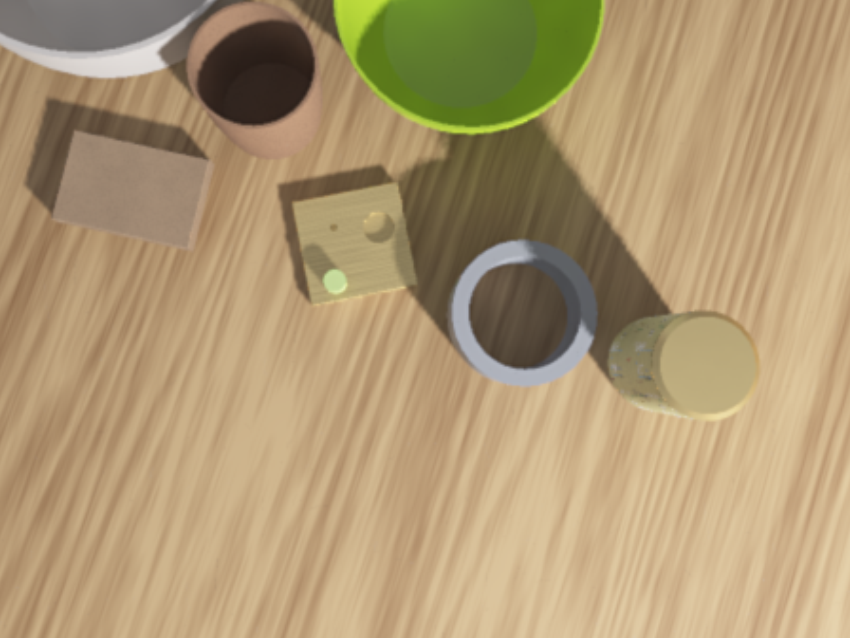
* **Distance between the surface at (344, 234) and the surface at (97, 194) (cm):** 17.3
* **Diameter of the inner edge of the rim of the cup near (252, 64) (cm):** 7.6
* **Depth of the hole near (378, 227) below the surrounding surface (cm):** 0.6
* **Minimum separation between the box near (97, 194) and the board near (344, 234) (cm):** 6.1
